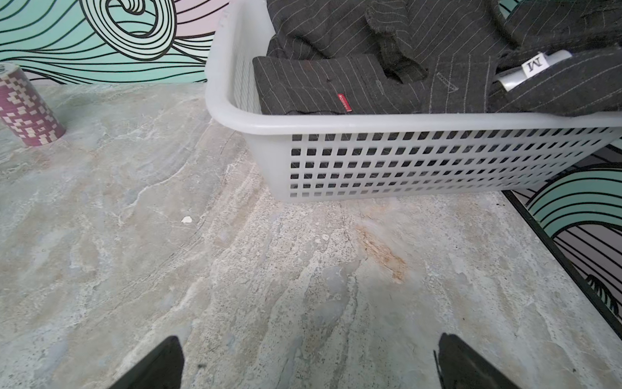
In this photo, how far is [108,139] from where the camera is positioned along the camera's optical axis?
29.2 cm

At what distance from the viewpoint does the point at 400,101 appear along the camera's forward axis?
283mm

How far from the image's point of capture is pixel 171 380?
0.085 m

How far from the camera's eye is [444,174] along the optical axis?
21.7 centimetres

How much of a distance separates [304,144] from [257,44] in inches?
8.18

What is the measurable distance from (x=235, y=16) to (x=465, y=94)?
22.5cm

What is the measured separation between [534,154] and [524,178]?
4.9 centimetres

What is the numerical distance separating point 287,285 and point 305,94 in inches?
6.64

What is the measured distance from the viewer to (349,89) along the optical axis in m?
0.281

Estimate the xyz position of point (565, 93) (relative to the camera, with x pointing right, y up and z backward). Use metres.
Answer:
(0.140, 0.052, -0.144)

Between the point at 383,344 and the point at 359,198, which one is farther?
the point at 359,198

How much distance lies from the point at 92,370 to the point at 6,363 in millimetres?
52

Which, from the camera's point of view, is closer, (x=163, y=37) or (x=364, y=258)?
(x=364, y=258)

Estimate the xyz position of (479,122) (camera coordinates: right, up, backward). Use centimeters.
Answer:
(10.0, 4.0, -15.5)

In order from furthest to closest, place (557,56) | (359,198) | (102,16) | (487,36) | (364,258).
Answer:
(102,16), (487,36), (359,198), (364,258), (557,56)

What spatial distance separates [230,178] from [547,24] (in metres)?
0.359

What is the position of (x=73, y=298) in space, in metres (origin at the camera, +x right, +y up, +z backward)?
(-0.167, -0.068, -0.177)

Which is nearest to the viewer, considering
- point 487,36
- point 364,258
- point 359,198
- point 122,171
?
point 364,258

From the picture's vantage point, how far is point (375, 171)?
20.0 centimetres

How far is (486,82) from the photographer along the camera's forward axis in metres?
0.166

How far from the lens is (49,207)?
22.7 cm

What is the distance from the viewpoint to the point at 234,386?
0.149 metres

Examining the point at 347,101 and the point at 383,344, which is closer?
the point at 383,344
